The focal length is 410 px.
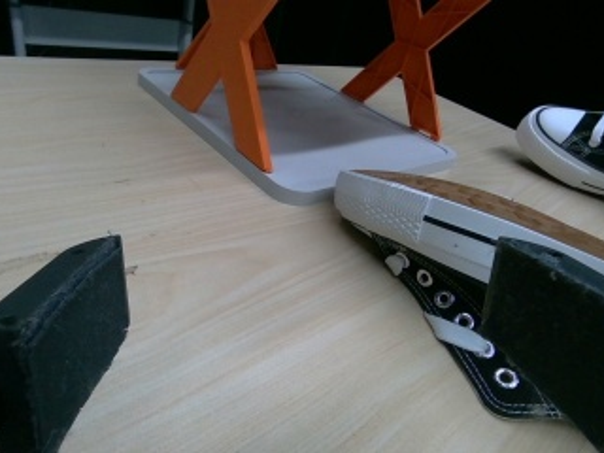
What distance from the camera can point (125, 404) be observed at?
14.5 centimetres

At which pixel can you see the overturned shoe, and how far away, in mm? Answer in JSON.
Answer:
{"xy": [474, 246], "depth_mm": 201}

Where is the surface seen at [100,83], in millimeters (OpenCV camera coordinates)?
(-195, -138, 382)

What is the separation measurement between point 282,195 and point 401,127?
0.236 metres

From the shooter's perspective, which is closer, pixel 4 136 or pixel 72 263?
pixel 72 263

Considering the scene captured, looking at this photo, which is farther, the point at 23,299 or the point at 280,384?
the point at 280,384

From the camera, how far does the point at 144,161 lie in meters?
0.287

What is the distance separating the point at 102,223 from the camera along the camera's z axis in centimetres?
22.3

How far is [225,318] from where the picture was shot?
19.1 centimetres

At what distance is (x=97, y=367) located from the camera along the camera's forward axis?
77 millimetres

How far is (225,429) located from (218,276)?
8.2cm

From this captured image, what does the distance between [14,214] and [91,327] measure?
0.182 m

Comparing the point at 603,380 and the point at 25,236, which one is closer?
the point at 603,380

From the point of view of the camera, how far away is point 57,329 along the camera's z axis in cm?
6.2

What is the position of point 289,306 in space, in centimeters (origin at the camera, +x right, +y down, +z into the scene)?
(-0.7, 4.1, 20.8)

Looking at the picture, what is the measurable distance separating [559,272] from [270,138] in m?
0.295

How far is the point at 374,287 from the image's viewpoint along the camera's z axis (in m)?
0.237

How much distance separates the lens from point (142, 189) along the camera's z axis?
0.258 m
